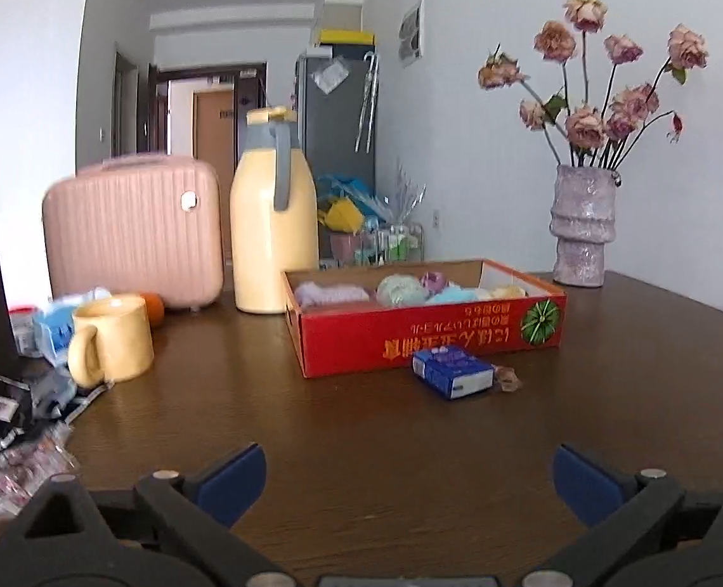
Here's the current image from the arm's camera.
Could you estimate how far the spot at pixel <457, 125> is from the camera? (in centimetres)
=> 194.4 cm
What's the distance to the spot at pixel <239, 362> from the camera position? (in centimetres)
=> 54.2 cm
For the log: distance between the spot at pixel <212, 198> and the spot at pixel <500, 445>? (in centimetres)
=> 55.7 cm
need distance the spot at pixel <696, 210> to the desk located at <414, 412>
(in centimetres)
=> 77.2 cm
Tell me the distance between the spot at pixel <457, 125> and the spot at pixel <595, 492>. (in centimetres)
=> 203.6 cm
